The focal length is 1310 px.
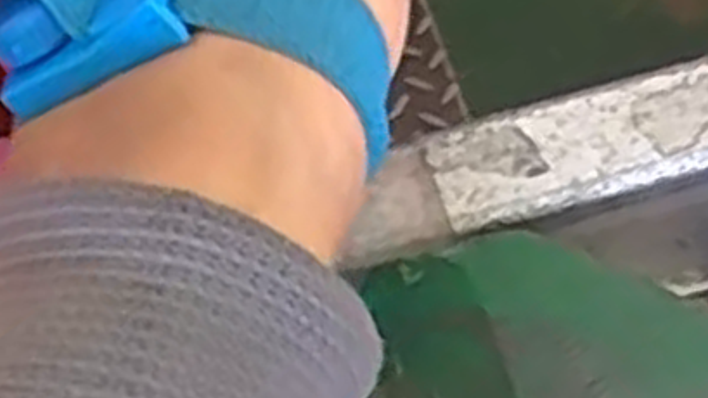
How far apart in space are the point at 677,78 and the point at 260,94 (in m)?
0.11

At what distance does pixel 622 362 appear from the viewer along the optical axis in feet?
0.69

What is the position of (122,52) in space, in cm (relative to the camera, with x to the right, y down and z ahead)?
(-3.0, -1.9, 16.9)

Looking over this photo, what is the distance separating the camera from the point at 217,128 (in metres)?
0.16

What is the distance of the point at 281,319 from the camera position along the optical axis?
5.53 inches

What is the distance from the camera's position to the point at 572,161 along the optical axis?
0.23m

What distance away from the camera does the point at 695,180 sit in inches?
9.14

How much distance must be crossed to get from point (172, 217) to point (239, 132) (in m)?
0.02

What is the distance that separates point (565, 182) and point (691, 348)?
0.129ft

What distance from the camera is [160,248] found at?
13.7cm

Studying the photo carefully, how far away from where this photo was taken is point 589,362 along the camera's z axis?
0.21m

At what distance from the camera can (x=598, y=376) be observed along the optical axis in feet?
0.68

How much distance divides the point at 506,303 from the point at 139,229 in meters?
0.09

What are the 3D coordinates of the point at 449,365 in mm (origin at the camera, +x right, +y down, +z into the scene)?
(16, 27, 213)

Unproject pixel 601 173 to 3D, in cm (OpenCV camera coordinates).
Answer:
(4.4, -0.4, 23.2)

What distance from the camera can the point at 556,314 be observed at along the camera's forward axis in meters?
0.21

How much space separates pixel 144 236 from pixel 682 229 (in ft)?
0.46

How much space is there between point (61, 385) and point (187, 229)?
0.02 m
